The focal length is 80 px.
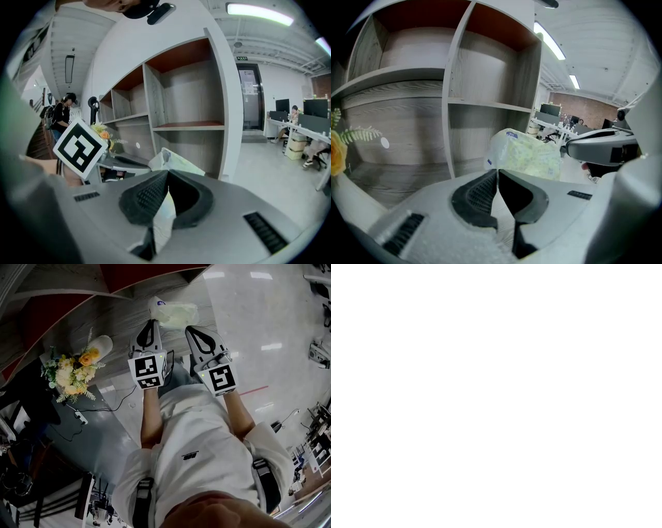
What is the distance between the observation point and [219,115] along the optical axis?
0.909 ft

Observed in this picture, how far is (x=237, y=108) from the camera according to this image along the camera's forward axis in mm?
237

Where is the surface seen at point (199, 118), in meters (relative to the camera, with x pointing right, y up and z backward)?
(0.142, 0.055, -0.322)

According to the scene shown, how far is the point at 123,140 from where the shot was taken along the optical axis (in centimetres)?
69.2

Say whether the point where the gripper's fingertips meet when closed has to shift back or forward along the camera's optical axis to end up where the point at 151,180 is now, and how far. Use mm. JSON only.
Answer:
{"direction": "back", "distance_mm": 32}

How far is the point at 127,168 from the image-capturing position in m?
0.132

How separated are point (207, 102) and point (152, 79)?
24.3 centimetres

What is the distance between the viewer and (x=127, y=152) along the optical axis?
0.723 m

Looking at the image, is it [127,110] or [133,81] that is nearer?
[133,81]

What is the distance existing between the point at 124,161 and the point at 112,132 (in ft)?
2.162

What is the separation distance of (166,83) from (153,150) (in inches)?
16.28

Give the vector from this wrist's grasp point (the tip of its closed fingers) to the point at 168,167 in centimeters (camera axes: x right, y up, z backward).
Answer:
(1.0, -2.8, -6.0)

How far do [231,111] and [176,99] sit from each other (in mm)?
241

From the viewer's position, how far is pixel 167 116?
0.396 metres

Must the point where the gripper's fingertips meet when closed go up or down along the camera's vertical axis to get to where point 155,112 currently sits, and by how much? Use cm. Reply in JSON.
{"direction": "up", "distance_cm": 13.1}

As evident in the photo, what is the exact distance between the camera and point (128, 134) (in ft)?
2.046

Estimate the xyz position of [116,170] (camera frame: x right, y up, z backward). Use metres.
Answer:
(-0.094, -0.073, -0.122)

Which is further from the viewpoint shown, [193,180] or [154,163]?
[154,163]

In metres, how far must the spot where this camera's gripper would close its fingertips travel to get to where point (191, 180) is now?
0.047

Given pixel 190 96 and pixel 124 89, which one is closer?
pixel 190 96

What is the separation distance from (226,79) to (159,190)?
1.294 feet

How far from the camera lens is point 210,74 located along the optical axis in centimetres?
24.9

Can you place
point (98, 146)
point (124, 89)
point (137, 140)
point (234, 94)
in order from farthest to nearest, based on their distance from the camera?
point (137, 140) > point (124, 89) > point (234, 94) > point (98, 146)

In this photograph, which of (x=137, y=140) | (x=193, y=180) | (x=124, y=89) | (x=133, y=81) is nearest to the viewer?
(x=193, y=180)

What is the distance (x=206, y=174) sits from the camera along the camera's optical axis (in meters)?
0.352

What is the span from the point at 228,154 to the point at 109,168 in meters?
0.426

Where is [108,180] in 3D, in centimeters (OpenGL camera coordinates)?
(-10.9, -9.1, -11.0)
